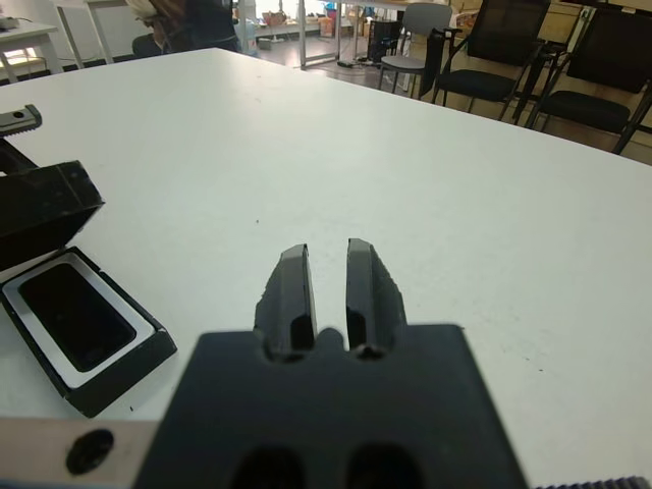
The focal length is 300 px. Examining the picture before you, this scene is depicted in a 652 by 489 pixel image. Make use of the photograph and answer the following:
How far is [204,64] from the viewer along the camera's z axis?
30.02 inches

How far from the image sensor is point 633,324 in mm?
214

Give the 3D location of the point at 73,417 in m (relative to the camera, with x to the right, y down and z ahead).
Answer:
(-0.132, 0.078, 0.148)

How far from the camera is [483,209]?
31.8cm

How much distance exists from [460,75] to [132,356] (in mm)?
2994

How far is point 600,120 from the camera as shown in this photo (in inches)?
74.34

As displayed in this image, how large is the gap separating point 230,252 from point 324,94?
0.50m

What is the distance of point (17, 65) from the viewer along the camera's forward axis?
256.0cm

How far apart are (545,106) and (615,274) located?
251.9 centimetres

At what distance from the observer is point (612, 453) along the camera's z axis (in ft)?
0.49

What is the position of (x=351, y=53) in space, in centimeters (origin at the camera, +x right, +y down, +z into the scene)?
(22.6, -302.3, 438.5)

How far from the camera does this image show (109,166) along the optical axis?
0.34 metres

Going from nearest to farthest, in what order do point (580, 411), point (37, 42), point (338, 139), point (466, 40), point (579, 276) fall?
point (580, 411) → point (579, 276) → point (338, 139) → point (37, 42) → point (466, 40)

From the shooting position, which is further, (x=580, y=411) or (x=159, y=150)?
(x=159, y=150)

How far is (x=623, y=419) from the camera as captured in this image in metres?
0.16

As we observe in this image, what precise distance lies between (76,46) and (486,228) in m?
4.14

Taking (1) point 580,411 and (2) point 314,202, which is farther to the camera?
(2) point 314,202

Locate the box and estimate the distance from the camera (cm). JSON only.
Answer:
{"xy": [131, 360], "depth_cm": 15.5}

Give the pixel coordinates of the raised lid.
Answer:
(40, 209)
